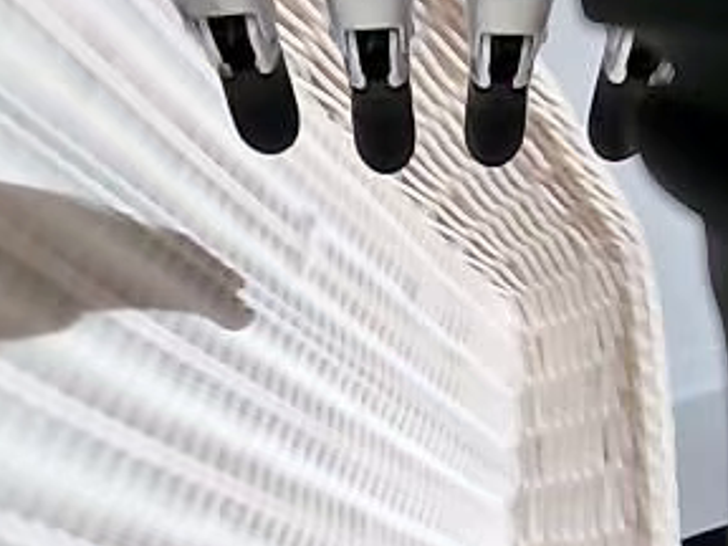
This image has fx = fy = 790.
Roughly how far is point x=451, y=339 from point x=438, y=271 in the actual scene? Measure in cm. 2.7
What's the camera depth reading for point x=559, y=173? Measure in cm. 30.5
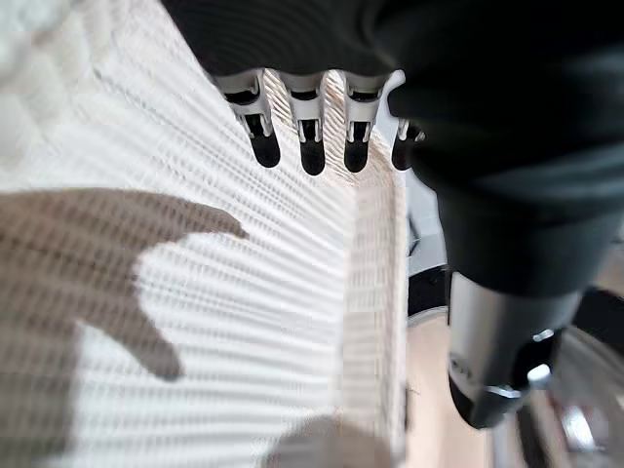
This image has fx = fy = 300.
Roughly how far is point x=11, y=339 from point x=465, y=346 in the actual scene? Measure in cm. 19.4
What's the camera depth reading for point x=227, y=332? Measure in cm. 22.1
